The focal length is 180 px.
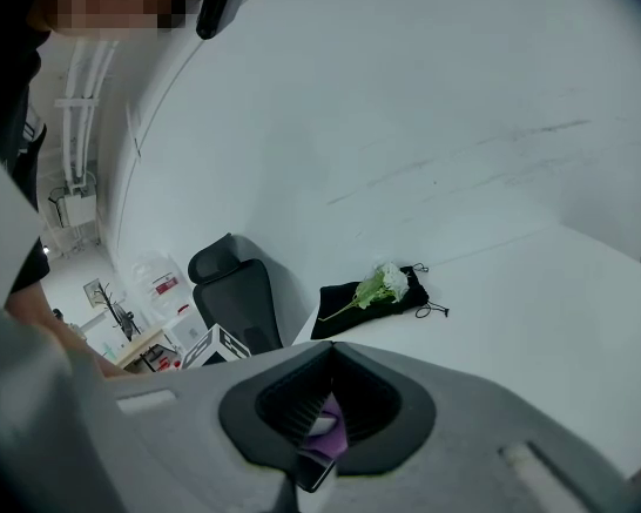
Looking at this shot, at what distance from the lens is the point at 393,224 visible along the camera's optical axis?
1.665 ft

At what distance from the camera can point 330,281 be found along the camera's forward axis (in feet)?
2.194

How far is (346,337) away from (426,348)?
18.9cm

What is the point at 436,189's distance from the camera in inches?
16.71

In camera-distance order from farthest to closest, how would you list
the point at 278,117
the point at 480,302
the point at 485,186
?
the point at 278,117 → the point at 485,186 → the point at 480,302

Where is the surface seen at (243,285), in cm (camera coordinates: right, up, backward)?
(-33.3, -12.6, -73.7)

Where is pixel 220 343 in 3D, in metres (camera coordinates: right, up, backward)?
(-0.106, -0.090, -0.163)

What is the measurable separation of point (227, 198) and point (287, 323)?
0.649m

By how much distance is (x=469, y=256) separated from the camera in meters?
0.442

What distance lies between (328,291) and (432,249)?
0.377 meters

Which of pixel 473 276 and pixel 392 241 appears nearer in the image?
pixel 473 276

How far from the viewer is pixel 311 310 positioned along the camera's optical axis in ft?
2.510

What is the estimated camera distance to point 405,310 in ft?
1.219

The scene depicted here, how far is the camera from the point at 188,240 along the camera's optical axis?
3.116 feet

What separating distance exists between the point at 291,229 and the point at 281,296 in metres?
0.331

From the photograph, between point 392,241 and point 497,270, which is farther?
point 392,241

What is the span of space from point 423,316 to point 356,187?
40.1 centimetres

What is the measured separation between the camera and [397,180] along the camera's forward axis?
45.8cm

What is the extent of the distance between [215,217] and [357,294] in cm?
73.8

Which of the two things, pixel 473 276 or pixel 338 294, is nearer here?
pixel 473 276

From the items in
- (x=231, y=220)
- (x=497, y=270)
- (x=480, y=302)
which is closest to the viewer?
(x=480, y=302)

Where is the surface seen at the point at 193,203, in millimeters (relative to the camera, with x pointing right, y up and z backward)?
(-674, 276, -819)

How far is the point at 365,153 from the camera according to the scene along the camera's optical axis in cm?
46.2
